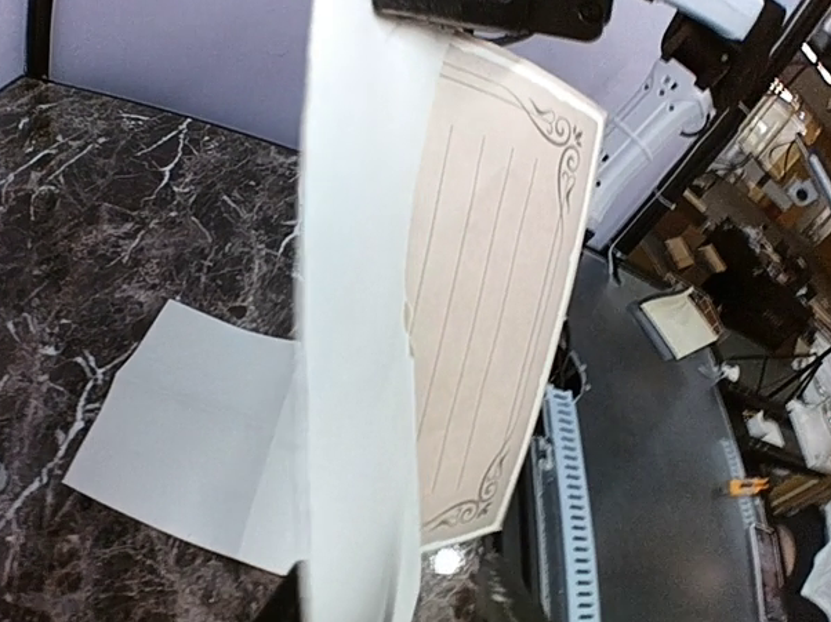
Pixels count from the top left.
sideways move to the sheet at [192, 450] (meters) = 0.143 to the left
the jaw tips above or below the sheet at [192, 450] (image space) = below
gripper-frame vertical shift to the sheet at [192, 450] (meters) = 0.120 down
